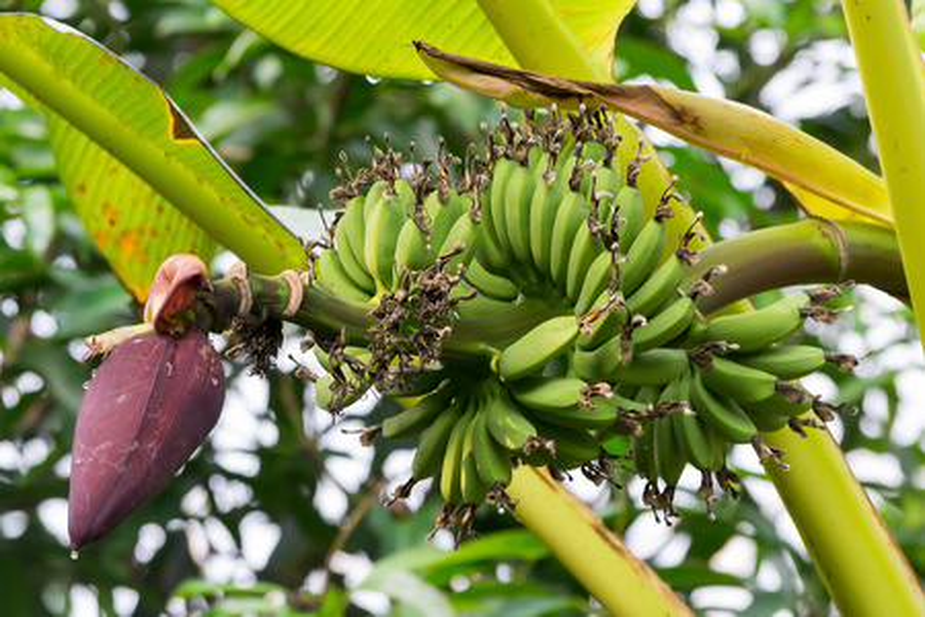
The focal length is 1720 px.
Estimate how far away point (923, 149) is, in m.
1.48
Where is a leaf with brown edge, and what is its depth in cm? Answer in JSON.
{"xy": [691, 126], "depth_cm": 149.0}
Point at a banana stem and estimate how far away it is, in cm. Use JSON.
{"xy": [802, 260], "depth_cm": 150.8}
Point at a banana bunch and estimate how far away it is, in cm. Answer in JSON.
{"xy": [562, 319], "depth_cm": 138.0}
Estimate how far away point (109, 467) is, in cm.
120.2
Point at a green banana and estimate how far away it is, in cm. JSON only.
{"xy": [759, 325], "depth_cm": 143.7}
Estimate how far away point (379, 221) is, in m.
1.45
